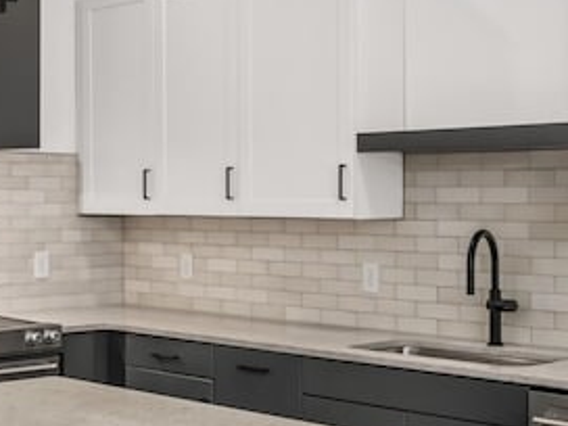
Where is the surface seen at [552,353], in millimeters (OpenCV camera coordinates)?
(894, 475, 4171)

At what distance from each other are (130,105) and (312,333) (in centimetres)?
135

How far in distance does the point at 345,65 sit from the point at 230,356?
1166 mm

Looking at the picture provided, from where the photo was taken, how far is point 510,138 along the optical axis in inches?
157

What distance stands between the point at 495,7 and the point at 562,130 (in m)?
0.73

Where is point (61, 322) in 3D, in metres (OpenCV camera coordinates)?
(-0.92, 0.45, 4.89)

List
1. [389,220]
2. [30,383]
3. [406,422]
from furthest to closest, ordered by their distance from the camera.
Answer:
[389,220] > [406,422] > [30,383]

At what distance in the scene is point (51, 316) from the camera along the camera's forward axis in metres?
5.22

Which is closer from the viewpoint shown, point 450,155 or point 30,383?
point 30,383

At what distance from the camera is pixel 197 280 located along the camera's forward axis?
5554 millimetres

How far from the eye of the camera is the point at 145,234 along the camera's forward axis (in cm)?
581

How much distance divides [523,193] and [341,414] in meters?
1.03

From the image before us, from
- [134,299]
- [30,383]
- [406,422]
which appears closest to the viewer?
[30,383]

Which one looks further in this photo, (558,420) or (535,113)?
(535,113)

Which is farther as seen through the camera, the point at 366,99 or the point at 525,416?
the point at 366,99

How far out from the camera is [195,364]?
4689mm

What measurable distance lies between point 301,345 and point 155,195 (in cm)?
119

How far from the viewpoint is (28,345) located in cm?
464

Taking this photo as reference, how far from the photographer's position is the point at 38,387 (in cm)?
320

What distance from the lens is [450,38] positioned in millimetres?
4511

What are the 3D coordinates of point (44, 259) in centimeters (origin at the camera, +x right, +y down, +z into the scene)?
(-112, 22, 552)

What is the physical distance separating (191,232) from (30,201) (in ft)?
2.51

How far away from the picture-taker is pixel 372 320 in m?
4.87
